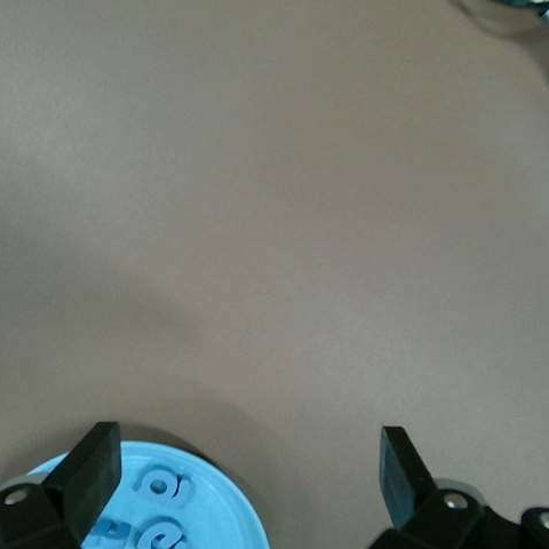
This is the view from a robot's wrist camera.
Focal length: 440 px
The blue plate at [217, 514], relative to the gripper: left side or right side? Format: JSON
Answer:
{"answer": "left"}
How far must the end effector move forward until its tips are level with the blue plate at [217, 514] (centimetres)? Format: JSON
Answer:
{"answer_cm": 13.4}
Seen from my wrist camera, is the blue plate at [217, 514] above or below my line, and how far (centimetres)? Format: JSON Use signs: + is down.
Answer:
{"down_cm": 11.4}
